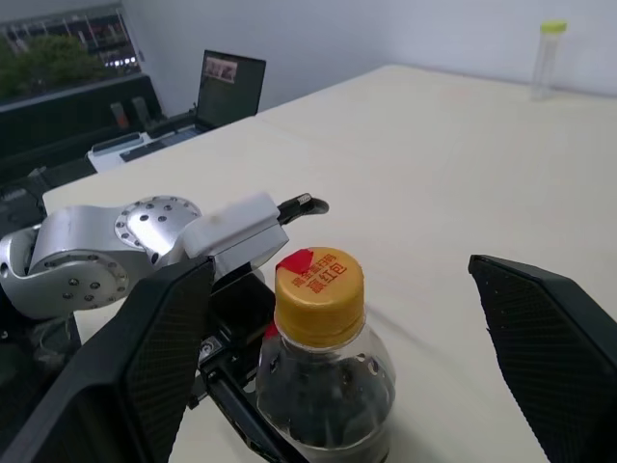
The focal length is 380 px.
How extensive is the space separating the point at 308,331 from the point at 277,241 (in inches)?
2.15

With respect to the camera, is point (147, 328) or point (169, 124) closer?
point (147, 328)

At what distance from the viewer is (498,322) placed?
0.090 meters

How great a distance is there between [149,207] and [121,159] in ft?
2.753

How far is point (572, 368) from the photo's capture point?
65 mm

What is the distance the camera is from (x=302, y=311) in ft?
0.367

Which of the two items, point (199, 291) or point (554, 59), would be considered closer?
point (199, 291)

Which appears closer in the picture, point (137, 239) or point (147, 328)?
point (147, 328)

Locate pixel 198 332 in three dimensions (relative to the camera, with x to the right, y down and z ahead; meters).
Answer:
(-0.024, 0.023, 0.087)

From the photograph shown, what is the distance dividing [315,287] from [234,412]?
0.085 metres

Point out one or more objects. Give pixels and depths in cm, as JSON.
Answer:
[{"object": "yellow-orange cap", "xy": [320, 295], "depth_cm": 11.2}]

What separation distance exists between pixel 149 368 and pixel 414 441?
0.212 meters

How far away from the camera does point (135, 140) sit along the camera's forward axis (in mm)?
1071

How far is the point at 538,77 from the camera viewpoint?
61.0 centimetres

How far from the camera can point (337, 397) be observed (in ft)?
0.431

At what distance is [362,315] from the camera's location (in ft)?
0.403

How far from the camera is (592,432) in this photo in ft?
0.199

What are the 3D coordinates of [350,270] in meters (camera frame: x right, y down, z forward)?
(0.015, 0.013, 0.119)
